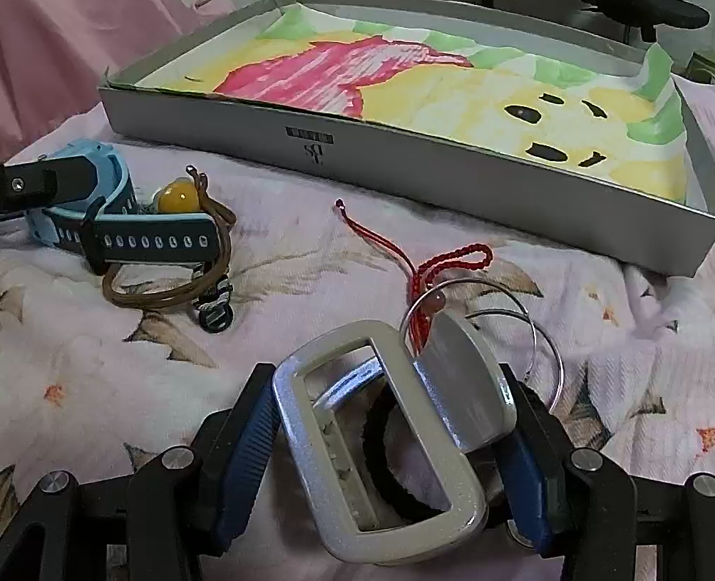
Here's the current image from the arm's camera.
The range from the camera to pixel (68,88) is 18.8 in.
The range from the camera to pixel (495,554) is 3.6 in.
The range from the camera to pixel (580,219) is 6.1 in.
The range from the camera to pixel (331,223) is 6.6 in.
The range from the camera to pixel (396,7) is 13.5 in.
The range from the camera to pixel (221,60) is 12.3 in.
